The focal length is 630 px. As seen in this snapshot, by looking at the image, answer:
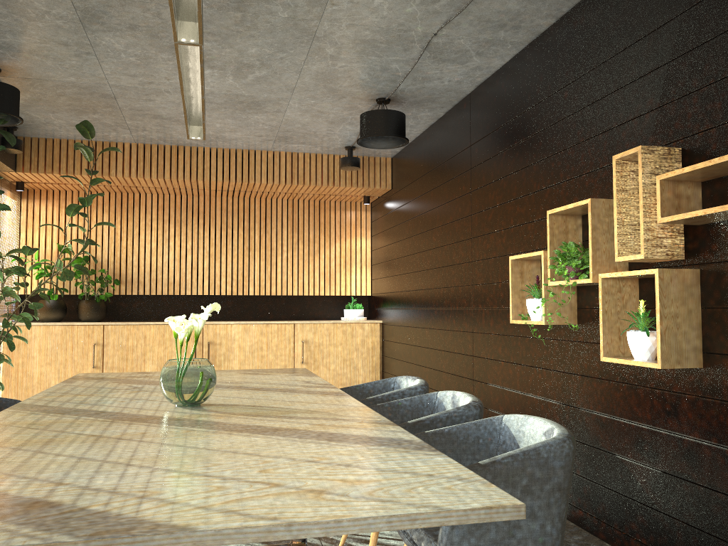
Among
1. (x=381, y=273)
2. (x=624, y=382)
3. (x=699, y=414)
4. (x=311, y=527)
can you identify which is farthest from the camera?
(x=381, y=273)

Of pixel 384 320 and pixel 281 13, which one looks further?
pixel 384 320

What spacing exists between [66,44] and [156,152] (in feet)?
9.80

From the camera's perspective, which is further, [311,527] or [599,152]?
[599,152]

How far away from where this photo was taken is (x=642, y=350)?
327cm

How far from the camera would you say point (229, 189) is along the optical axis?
856 cm

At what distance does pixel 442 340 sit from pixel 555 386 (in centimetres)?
224

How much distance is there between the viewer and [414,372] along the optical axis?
7544 mm

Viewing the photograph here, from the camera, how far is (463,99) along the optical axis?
6146mm

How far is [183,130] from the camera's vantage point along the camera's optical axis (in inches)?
286

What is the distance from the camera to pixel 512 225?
5127 mm

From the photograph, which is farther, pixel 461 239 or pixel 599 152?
pixel 461 239

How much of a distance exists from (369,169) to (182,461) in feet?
22.2

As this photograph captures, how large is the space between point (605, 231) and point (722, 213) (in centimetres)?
91

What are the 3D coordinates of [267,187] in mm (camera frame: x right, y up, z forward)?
(-1287, 1144, 8420)

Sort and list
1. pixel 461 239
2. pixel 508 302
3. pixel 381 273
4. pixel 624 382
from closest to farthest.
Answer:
pixel 624 382
pixel 508 302
pixel 461 239
pixel 381 273

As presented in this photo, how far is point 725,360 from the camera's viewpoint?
2991mm

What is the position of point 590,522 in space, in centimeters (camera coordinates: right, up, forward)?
(145, -159, 403)

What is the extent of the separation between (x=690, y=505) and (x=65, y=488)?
2.93 m

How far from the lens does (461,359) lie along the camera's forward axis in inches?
242

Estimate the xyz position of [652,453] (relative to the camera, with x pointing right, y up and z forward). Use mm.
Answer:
(1590, -998, 3477)

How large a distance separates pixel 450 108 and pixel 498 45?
1.56 m

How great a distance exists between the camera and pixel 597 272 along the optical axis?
364 centimetres
